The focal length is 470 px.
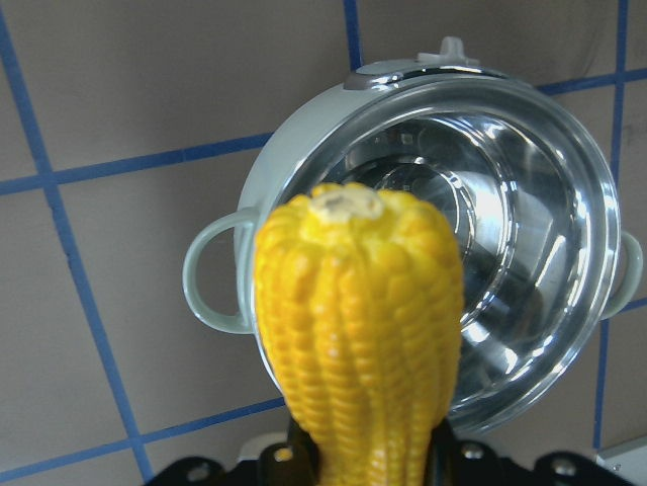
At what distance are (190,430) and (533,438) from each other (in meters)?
0.374

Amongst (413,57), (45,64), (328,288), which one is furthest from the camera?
(413,57)

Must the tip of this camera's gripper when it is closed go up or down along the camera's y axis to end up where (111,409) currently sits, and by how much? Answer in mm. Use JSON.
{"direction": "down", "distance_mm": 87}

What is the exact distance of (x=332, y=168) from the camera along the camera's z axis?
0.258 meters

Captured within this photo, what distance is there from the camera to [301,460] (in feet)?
0.362

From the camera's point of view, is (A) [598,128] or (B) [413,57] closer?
(B) [413,57]

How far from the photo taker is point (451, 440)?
0.119 metres

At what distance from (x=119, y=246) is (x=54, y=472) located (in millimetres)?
219

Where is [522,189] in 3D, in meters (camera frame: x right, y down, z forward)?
(0.143, -0.038, 0.343)

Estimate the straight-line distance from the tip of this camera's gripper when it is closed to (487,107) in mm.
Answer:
190

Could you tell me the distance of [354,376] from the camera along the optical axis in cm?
11.1

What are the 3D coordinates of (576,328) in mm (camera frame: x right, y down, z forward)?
(173, 60, 325)

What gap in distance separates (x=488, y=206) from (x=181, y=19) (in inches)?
10.56

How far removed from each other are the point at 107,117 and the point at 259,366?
24.0cm

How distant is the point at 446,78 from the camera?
0.824 ft

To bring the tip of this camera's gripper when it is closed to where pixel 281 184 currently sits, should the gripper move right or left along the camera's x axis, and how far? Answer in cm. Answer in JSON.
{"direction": "left", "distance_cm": 3.6}

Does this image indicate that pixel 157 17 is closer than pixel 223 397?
Yes

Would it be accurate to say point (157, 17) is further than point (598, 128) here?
No

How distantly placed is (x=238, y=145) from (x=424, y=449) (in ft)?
0.939

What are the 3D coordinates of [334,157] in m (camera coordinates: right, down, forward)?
(0.003, -0.045, 0.250)

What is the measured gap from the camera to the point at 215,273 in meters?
0.390

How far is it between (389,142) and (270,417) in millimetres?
278

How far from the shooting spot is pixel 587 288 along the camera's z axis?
1.052ft

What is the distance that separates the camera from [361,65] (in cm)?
36.8

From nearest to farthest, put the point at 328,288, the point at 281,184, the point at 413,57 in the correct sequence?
1. the point at 328,288
2. the point at 281,184
3. the point at 413,57

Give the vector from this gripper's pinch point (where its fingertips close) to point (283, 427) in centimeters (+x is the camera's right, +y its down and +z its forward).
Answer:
(-5.4, 12.0, 28.9)

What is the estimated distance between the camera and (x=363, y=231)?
110 millimetres
